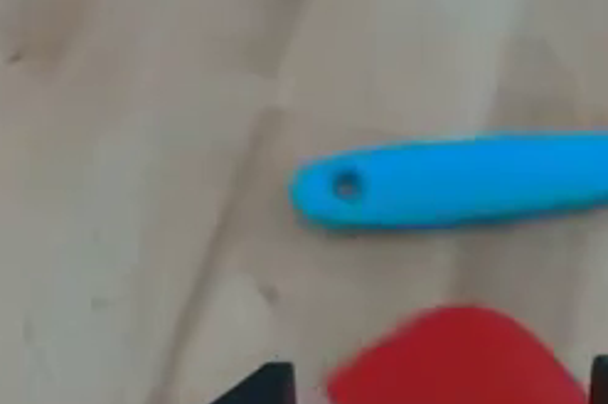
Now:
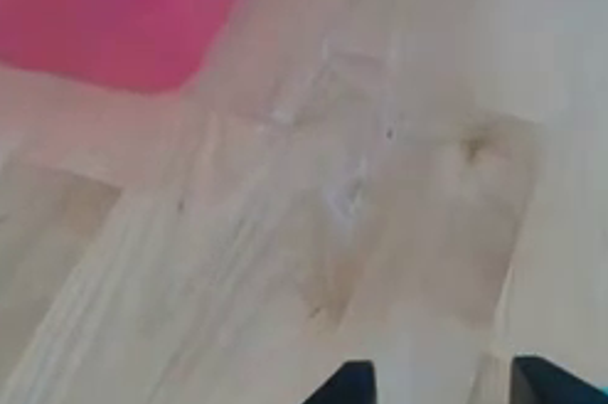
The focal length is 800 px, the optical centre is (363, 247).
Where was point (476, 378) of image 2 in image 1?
[252, 142]
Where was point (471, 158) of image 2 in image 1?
out of view
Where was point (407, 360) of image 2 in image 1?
[151, 123]
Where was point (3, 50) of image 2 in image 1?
out of view
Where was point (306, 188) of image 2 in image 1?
out of view
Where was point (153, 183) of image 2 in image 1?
out of view
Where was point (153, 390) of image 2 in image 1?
out of view
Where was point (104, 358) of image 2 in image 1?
out of view
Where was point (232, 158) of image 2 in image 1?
out of view
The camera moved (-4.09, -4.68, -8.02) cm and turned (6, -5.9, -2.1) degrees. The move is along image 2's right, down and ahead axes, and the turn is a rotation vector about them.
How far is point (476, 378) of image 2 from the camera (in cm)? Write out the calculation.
In image 1: (252, 142)
Lens distortion: small
With the camera's turn undone = (252, 142) rotated by (-6, 5.9, 2.1) degrees = (338, 225)
Disparity in y = 225 - 378 = -153 px
Pixels from centre = 225 - 247 = -22 px
Depth = (focal length * move down - pixels from centre * move ahead) / disparity = (800 * (-4.68) - (-22) * (-8.02)) / (-153) = (-3744 - 176.44) / (-153) = -3920.44 / (-153) = 25.6 cm
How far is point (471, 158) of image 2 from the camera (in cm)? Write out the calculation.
In image 1: out of view, so can't triangulate
Depth by eye ~ 29.7 cm
